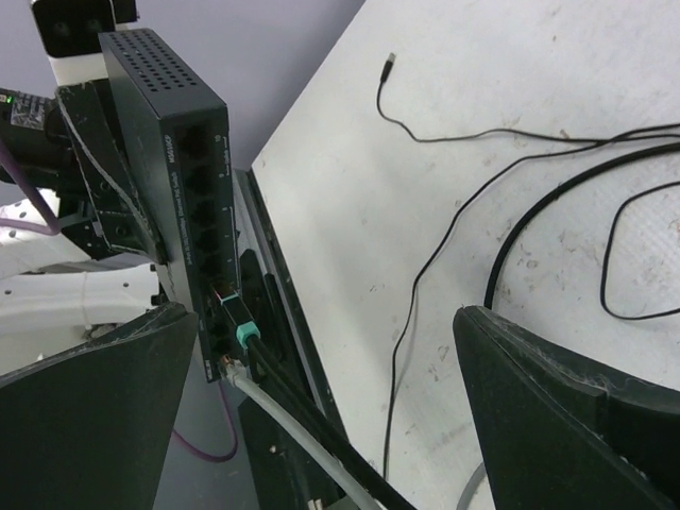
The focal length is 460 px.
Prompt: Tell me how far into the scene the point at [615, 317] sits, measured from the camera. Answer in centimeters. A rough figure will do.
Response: approximately 32 cm

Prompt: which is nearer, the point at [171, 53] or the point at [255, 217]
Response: the point at [171, 53]

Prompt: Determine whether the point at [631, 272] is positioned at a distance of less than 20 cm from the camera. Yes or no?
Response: no

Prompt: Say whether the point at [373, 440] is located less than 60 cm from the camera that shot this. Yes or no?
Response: yes

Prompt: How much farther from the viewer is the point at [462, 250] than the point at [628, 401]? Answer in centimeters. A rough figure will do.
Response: approximately 37 cm

